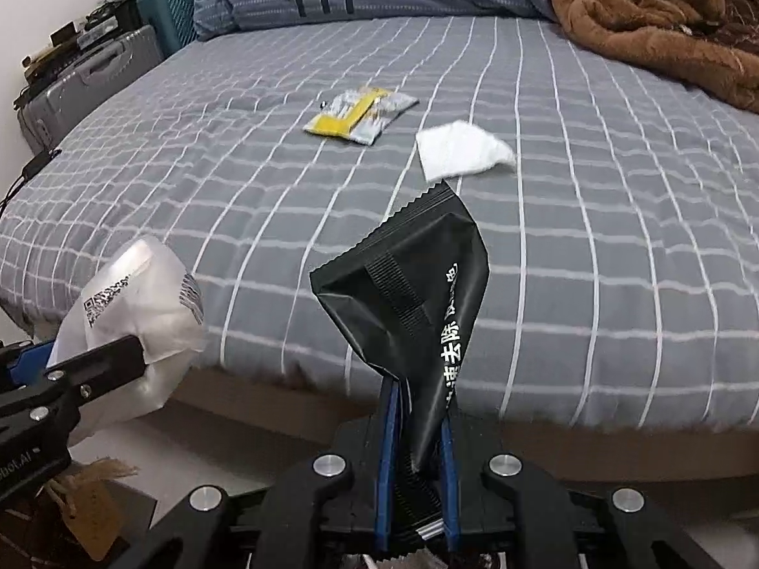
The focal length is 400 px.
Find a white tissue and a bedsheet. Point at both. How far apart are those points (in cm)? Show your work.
White tissue: pixel (455, 149), depth ≈ 33.7 cm
Bedsheet: pixel (695, 263), depth ≈ 24.7 cm
Gap in the image plane ≈ 20.4 cm
Depth gap = 33.7 − 24.7 = 9.0 cm
Total distance = √(gap in the image plane² + depth gap²) = √(20.4² + 9.0²) = 22.3 cm
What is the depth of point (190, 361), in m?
0.146
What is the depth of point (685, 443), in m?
0.275
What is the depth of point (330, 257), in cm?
26.8
